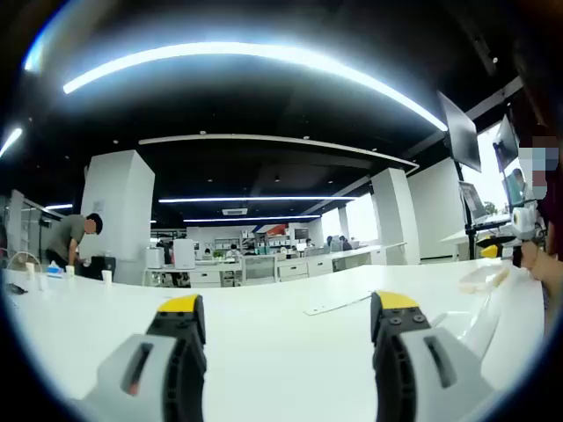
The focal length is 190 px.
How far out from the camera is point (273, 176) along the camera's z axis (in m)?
4.026

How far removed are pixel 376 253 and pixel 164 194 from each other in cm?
482.6

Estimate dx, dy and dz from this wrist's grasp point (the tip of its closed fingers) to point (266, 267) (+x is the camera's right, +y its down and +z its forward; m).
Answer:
(-0.237, 0.638, 2.034)

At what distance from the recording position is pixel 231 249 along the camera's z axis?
501.8 cm

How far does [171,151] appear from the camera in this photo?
8.449 ft

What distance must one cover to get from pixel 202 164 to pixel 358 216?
4889mm

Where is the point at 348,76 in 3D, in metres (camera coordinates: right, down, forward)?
(0.699, -1.486, 1.592)

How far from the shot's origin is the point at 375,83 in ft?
5.364

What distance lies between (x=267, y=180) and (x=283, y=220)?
1664 millimetres

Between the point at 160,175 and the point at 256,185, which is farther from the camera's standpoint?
the point at 256,185

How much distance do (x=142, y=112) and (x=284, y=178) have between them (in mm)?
3200

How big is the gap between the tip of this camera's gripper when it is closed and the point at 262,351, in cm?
27.5

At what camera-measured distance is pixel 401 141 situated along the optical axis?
308.8 centimetres

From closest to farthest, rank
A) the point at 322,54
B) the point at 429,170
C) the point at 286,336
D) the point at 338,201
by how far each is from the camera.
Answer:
1. the point at 286,336
2. the point at 322,54
3. the point at 429,170
4. the point at 338,201

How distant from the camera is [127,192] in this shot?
195.3 cm

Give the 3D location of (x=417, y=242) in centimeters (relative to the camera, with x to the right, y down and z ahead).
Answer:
(324.5, 78.5, 371.4)

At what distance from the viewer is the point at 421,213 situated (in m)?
4.094

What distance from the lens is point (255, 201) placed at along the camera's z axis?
5.097 metres

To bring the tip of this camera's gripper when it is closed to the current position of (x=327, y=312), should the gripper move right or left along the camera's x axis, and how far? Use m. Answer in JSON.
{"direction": "right", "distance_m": 0.123}

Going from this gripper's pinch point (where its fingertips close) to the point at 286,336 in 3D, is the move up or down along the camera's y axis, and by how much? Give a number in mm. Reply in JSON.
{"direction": "down", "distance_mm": 230}

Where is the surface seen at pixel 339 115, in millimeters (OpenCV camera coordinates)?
(799, -1404, 2421)

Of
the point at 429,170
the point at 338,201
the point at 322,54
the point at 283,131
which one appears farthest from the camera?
the point at 338,201

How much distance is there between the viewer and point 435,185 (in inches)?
142.63

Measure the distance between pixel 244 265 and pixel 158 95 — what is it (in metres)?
2.330

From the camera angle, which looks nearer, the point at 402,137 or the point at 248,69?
the point at 248,69

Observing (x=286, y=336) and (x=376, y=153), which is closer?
(x=286, y=336)

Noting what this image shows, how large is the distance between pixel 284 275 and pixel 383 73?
2.940m
